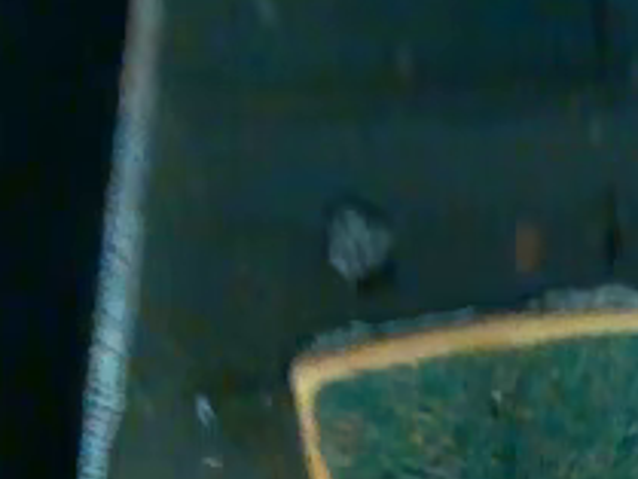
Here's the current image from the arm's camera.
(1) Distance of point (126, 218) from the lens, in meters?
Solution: Approx. 0.155 m
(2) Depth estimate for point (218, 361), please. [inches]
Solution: Approx. 5.9 in
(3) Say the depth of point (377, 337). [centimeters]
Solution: Approx. 14.8 cm
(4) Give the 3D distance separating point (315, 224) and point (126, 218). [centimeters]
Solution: Approx. 2.7 cm
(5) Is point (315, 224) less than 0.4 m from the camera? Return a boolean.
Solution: True
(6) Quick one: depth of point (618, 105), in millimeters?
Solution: Approx. 148 mm
